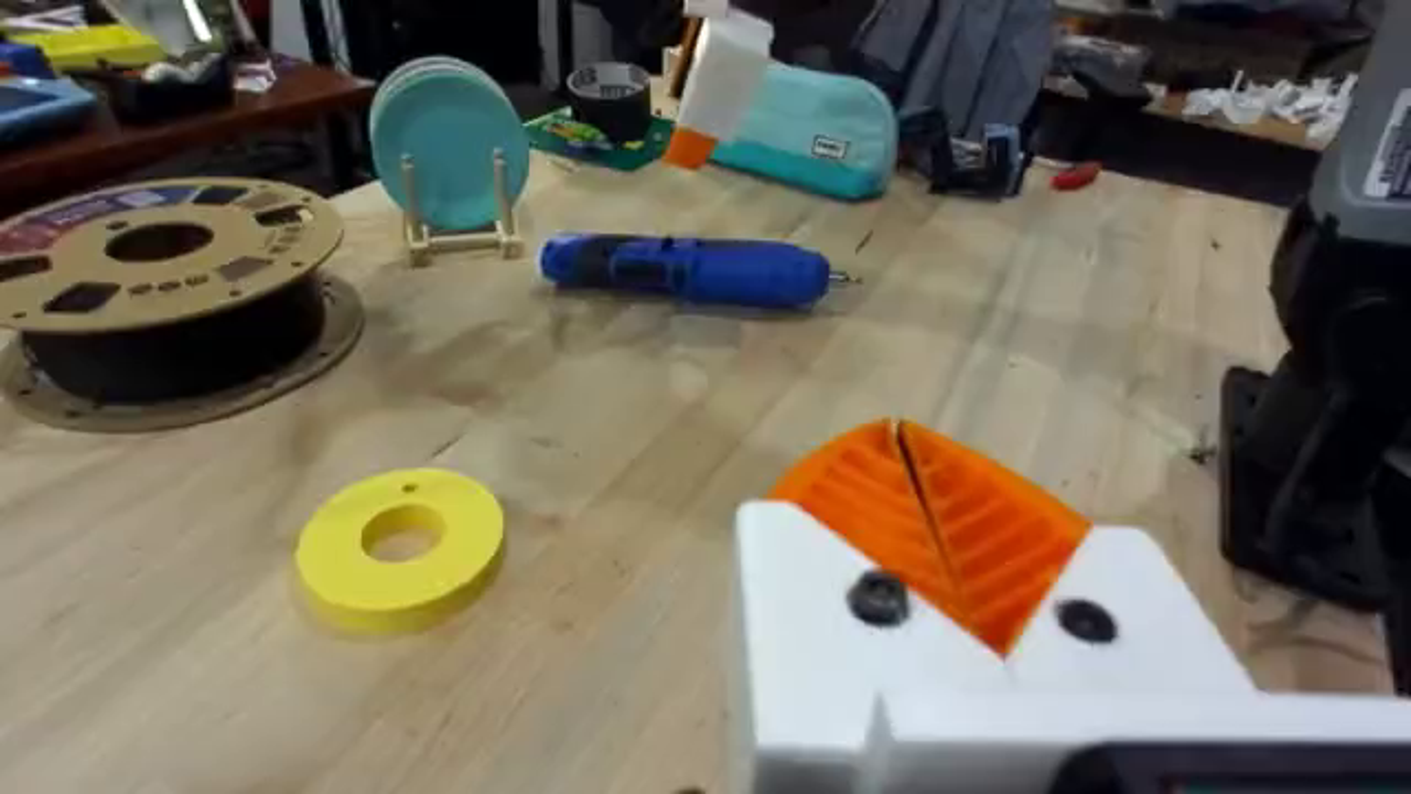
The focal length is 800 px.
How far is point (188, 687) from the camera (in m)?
0.313
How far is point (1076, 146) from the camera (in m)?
1.843
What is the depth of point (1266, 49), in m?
1.769
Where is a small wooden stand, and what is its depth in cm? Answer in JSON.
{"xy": [428, 241], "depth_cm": 61.0}
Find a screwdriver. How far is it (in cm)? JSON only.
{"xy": [766, 274], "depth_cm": 55.4}
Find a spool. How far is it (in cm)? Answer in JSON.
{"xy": [179, 316], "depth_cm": 40.6}
